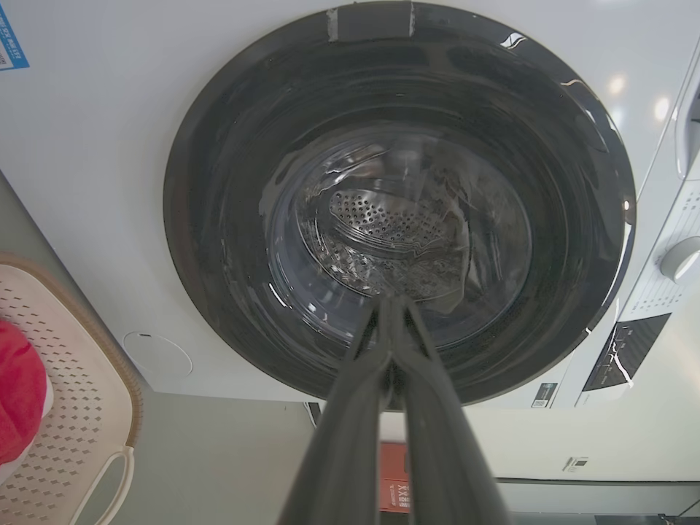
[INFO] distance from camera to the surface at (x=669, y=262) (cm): 34
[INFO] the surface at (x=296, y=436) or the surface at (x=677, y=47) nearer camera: surface at (x=677, y=47)
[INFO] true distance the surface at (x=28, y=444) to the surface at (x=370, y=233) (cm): 46
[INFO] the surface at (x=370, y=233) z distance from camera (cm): 43
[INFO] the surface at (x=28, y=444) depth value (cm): 43
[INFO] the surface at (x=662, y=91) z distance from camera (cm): 25
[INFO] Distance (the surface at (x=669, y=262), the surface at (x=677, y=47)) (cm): 23
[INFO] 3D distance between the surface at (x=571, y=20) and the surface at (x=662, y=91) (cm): 10
